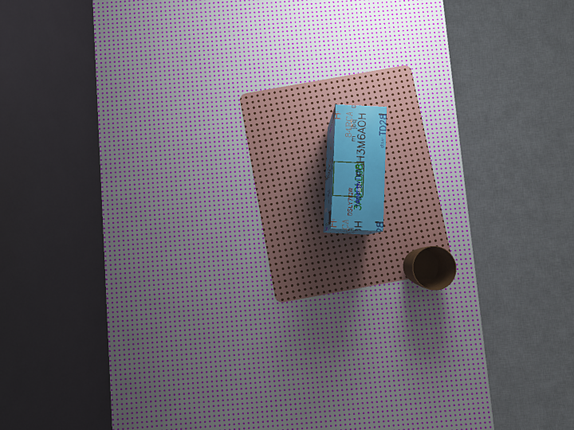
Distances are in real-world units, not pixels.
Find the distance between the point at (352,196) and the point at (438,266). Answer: approximately 0.278 m
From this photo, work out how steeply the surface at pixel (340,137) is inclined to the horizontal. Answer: approximately 0°
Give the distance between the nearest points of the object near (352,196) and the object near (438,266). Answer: approximately 0.088 m
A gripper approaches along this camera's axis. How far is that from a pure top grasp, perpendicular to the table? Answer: approximately 5°
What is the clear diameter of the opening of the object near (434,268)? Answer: approximately 0.082 m
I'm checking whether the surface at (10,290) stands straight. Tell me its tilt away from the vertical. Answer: approximately 0°
